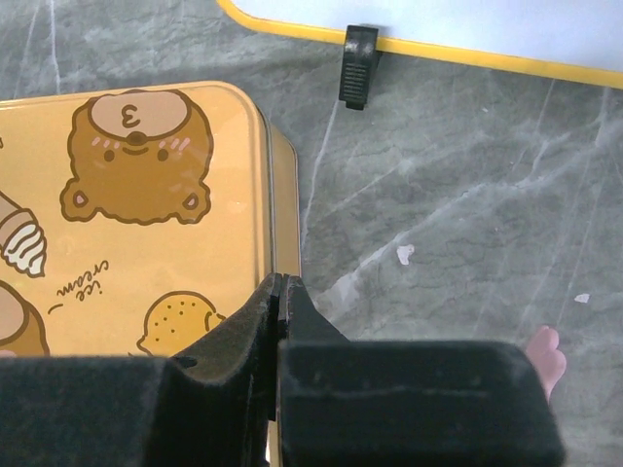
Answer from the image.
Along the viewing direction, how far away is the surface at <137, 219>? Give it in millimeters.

about 157 mm

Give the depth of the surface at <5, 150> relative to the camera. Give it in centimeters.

about 16.2 cm

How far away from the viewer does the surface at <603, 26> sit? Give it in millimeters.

about 153 mm

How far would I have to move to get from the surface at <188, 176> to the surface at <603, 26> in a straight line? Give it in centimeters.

about 16.0 cm

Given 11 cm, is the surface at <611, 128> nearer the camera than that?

nope

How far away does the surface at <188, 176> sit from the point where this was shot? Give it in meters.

about 0.155 m

